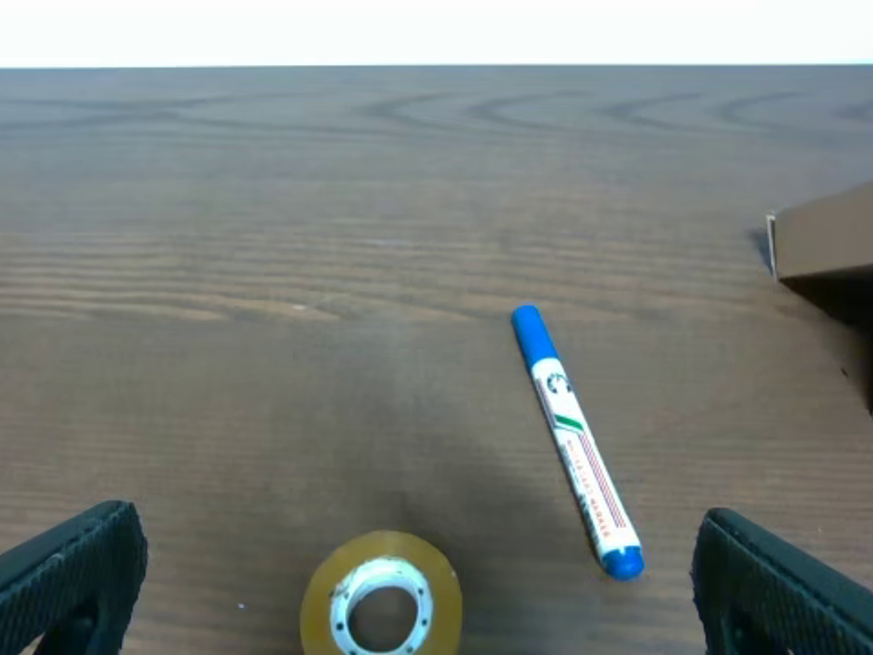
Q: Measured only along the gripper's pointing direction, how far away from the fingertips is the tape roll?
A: The along-axis distance from the fingertips to the tape roll works out to 78 mm.
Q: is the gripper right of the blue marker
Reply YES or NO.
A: NO
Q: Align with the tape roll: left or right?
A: To line up with the tape roll, the gripper must shift left.
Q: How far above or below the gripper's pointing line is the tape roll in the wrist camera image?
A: Seen from the wrist camera, the tape roll sits off the gripper axis vertically, at 116 mm down.
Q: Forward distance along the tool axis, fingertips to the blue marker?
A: The fingertips would draw level with the blue marker after a forward move of 135 mm.
